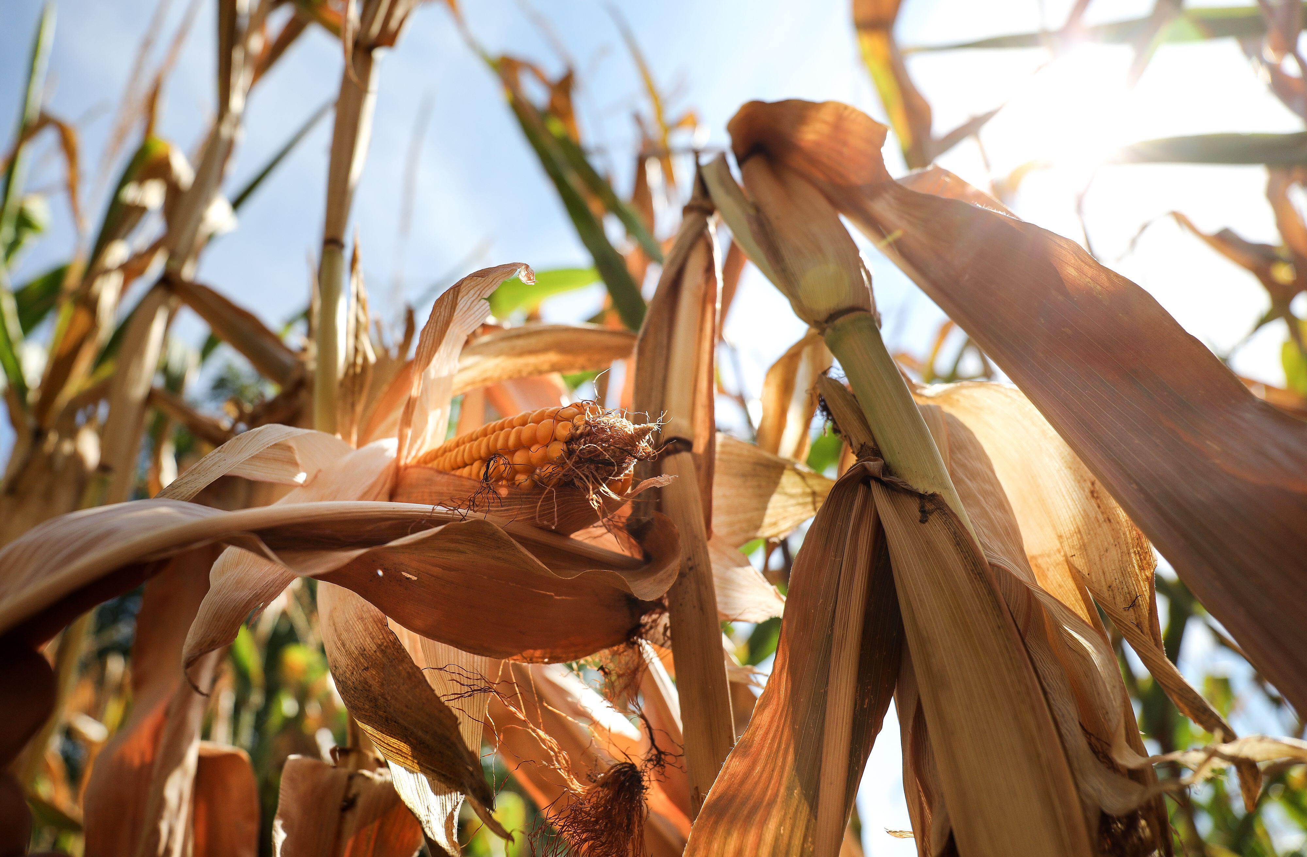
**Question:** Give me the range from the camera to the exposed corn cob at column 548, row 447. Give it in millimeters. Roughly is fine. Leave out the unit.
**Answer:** 433

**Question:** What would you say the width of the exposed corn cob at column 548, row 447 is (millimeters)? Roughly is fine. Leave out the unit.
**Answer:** 40

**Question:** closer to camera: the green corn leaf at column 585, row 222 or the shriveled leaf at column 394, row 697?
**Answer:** shriveled leaf

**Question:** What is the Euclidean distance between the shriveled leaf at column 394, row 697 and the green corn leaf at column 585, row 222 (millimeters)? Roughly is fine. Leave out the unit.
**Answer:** 515

